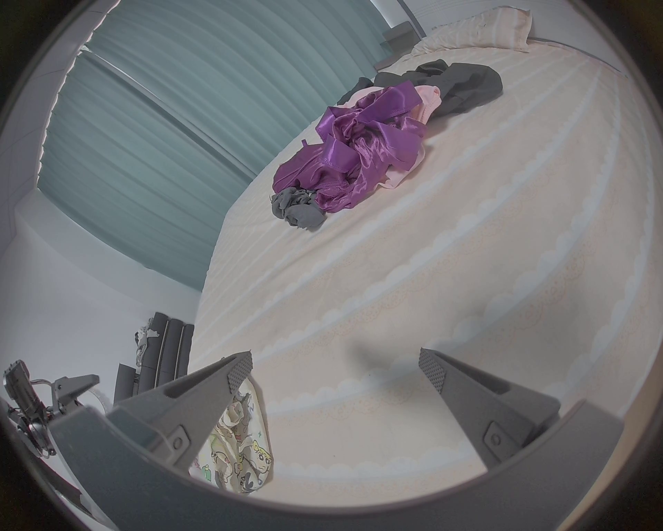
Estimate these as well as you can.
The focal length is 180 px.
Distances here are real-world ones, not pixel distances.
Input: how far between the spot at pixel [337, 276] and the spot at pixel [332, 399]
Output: About 13.5 cm.
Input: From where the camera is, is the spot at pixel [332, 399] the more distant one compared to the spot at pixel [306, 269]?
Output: No.
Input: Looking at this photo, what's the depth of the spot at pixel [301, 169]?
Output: About 33.8 cm.
